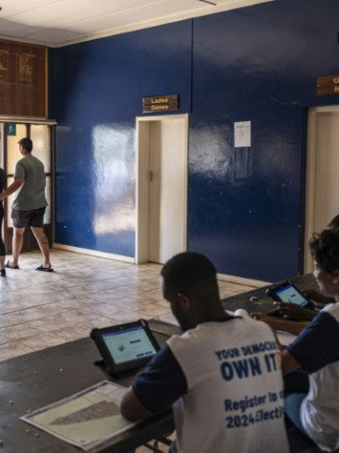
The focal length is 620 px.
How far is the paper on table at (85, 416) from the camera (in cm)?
174.9
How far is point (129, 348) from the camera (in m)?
2.166
